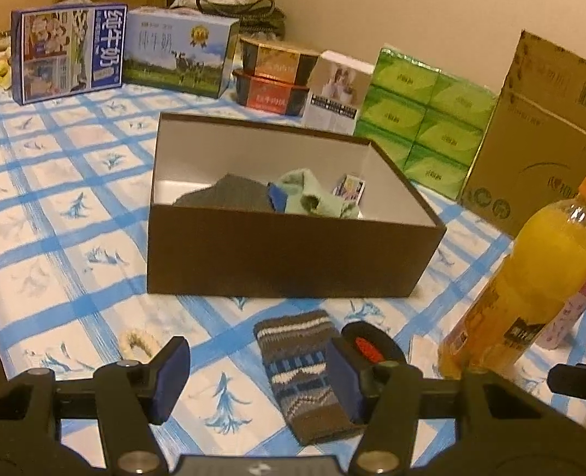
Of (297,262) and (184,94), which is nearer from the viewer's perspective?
(297,262)

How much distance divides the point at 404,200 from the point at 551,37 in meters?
0.95

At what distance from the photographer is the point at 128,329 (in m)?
0.36

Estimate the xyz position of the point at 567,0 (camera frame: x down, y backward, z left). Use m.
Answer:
(-0.720, -0.869, -0.853)

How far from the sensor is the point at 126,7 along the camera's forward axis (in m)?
0.82

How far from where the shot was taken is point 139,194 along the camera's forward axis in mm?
571

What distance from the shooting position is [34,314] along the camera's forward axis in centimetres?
35.5

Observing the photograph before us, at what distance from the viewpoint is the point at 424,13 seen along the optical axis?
1231 mm

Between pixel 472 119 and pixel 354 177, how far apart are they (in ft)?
1.01

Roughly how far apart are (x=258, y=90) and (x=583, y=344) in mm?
891

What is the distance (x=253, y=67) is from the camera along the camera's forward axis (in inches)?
36.51

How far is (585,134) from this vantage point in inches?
22.90

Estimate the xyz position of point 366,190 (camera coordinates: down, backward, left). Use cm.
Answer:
(-7.9, -66.7, -12.3)

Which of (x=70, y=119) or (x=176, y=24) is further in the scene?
(x=176, y=24)

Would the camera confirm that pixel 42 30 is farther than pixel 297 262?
Yes

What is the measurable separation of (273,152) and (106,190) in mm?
260

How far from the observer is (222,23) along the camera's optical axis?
2.883 ft

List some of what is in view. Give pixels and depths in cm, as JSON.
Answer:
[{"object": "striped knit sock", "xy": [305, 377], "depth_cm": 37.0}, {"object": "brown box", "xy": [291, 250], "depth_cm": 42.9}, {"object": "table", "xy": [13, 206], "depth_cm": 47.3}]
